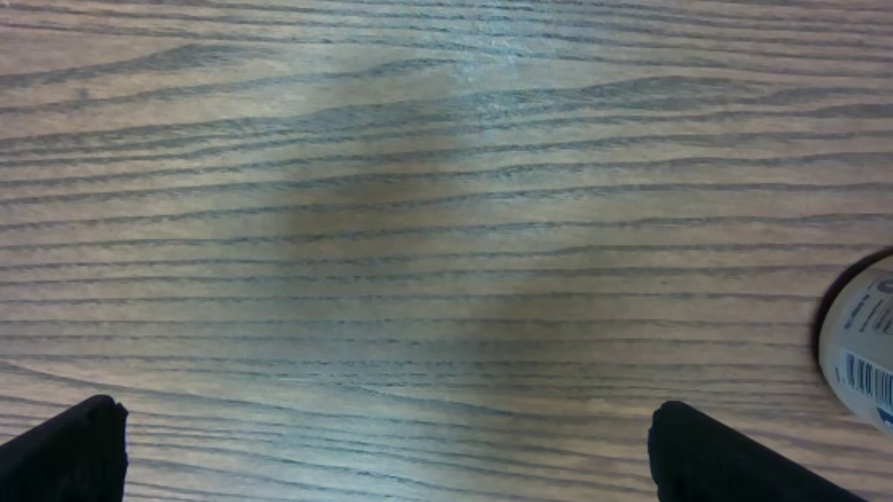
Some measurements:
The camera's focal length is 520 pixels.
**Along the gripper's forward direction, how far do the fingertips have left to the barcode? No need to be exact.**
6 cm.

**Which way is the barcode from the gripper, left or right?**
Right.

